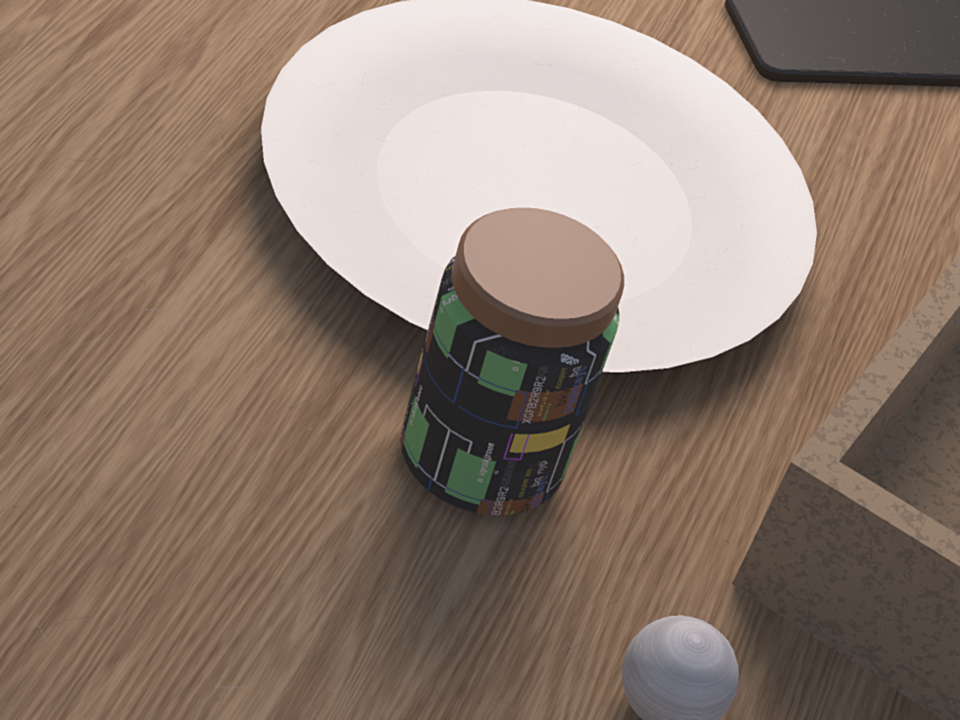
How far into the scene is the ball located at x=680, y=671, counting from the camera in inches?
27.1

Which is further into the scene, the jar located at x=511, y=360 or the plate located at x=546, y=134?
plate

What distance separates the point at x=683, y=357 from the camera in inches?
32.7

Estimate depth: the point at x=74, y=474. (Unit: inches)
29.3

Is the point at x=575, y=569 less than 18 in away from where the picture was taken? (yes/no)
No

Looking at this photo, what's the depth of the point at x=945, y=441 in inches?
33.7

I'd like the distance from the camera to the point at x=953, y=284. (Unit: inches)
32.2

